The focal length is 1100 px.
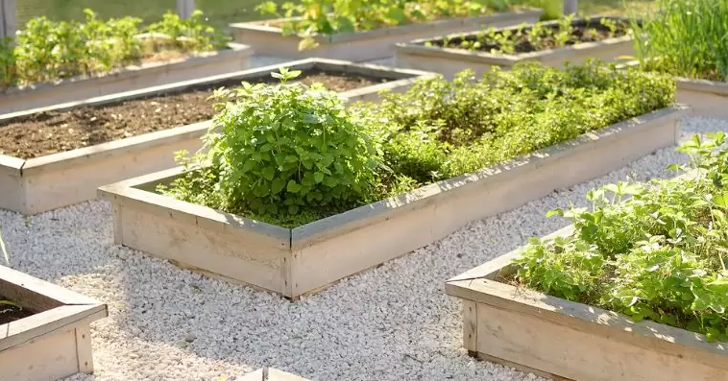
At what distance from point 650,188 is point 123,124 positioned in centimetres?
351

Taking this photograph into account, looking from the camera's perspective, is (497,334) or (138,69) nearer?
(497,334)

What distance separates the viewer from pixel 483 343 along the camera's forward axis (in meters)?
4.23

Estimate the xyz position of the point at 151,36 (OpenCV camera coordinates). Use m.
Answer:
(-1.88, -1.36, 9.79)

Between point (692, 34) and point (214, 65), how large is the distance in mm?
3990

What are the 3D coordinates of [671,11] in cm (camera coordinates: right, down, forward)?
(245, -143, 873)

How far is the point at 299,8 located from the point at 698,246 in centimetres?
729

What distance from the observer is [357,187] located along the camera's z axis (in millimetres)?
5151

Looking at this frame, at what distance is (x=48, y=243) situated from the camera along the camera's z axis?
221 inches

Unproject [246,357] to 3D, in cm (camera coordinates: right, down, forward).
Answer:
(-46, 65, 431)

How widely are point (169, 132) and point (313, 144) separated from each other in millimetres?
1913

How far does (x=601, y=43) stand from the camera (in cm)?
994

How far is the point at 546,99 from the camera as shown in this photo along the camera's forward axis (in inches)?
278

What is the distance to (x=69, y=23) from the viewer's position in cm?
958

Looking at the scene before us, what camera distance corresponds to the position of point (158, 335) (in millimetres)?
4518

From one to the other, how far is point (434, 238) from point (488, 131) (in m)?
1.24

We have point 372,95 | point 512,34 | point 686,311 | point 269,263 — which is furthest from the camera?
point 512,34

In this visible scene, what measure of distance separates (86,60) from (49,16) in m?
2.06

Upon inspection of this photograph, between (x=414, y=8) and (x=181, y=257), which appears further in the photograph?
(x=414, y=8)

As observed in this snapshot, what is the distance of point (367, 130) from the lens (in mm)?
5242

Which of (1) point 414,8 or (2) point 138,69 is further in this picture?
(1) point 414,8

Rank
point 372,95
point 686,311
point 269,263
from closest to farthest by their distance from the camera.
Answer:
1. point 686,311
2. point 269,263
3. point 372,95

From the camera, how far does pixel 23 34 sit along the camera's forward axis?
850 centimetres
